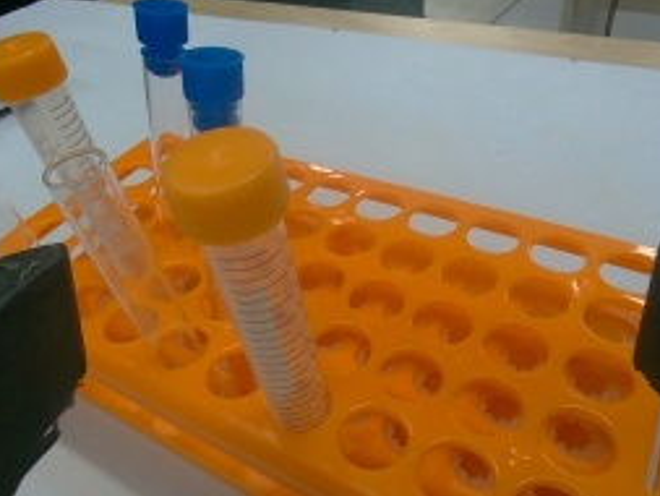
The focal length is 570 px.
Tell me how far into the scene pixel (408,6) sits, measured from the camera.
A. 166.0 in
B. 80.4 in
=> B
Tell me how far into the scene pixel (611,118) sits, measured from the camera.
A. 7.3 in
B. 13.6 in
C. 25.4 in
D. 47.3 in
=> B
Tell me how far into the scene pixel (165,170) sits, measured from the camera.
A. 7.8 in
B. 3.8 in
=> B
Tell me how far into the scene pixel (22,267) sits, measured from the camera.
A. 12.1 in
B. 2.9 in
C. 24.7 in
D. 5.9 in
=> B
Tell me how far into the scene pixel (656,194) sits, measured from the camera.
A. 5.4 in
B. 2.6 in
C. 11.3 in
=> C
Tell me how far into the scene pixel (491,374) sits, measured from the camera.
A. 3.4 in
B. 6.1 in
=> B
